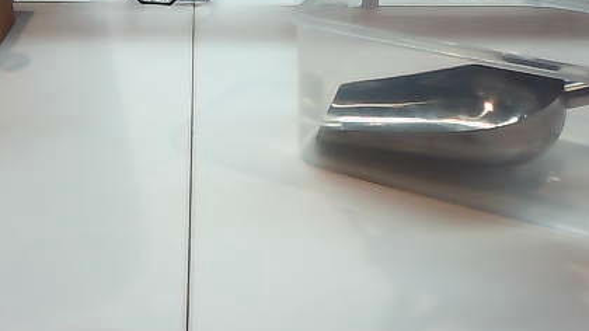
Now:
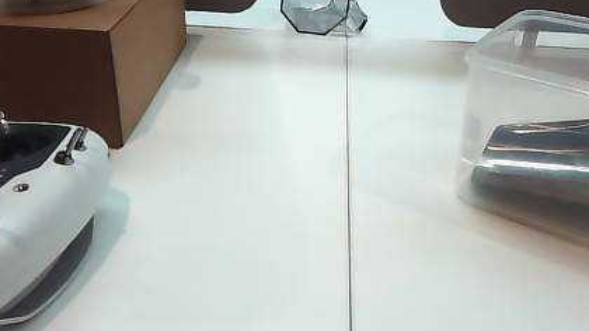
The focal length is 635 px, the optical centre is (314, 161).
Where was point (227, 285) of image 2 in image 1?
[55, 275]
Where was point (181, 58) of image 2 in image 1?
[8, 37]
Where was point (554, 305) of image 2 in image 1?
[392, 254]
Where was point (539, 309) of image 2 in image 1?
[377, 260]
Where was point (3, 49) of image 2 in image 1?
out of view
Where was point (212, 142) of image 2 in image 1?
[42, 125]
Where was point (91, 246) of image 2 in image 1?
out of view
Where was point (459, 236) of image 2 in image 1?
[303, 198]
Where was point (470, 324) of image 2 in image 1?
[311, 283]
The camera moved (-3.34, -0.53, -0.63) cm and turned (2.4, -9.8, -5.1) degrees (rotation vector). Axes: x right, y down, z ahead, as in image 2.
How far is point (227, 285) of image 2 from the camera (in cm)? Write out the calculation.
Match in image 1: (55, 275)
Lens distortion: small
With the camera's turn undone = (55, 275) rotated by (-2.4, 9.8, 5.1) degrees = (163, 278)
Disparity in x = 163 - 227 = -64 px
Pixels from centre = 163 - 314 = -151 px
Depth = (focal length * move right - pixels from centre * move ahead) / disparity = (635 * (-3.34) - (-151) * (-0.63)) / (-64) = (-2120.9 - 95.13) / (-64) = -2216.03 / (-64) = 34.6 cm
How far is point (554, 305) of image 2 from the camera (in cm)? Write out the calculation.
Match in image 1: (392, 254)
Lens distortion: small
With the camera's turn undone = (392, 254) rotated by (-2.4, 9.8, 5.1) degrees = (496, 297)
Disparity in x = 496 - 554 = -58 px
Pixels from centre = 496 - 314 = 182 px
Depth = (focal length * move right - pixels from centre * move ahead) / disparity = (635 * (-3.34) - 182 * (-0.63)) / (-58) = (-2120.9 - (-114.66)) / (-58) = -2006.24 / (-58) = 34.6 cm
